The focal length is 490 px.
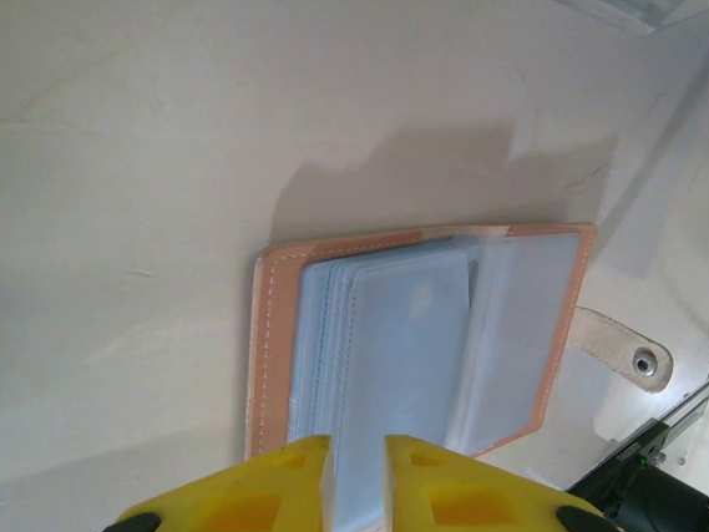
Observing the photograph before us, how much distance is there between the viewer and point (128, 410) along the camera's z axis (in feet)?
0.363

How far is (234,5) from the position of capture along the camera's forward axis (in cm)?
9.8

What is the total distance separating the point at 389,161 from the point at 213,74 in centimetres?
5.5

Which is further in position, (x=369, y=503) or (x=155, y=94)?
(x=369, y=503)

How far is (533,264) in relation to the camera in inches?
7.60

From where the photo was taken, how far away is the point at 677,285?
1.204 feet

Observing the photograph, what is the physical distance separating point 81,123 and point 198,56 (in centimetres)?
2.6

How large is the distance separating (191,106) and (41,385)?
0.064 meters

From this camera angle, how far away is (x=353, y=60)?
0.395 ft

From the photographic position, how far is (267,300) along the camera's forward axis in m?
0.121

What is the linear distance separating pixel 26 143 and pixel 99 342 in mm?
41

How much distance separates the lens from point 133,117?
93 millimetres

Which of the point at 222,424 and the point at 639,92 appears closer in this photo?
the point at 222,424

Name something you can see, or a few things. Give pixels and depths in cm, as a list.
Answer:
- small tan-pink leather card holder [277,353]: 12.7 cm

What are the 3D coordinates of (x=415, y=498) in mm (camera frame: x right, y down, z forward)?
(8, 32, 66)

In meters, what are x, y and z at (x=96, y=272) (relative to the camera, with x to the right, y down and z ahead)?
(-0.052, 0.001, 0.097)

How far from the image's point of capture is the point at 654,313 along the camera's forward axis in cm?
35.2

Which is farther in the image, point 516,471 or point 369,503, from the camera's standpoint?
point 516,471
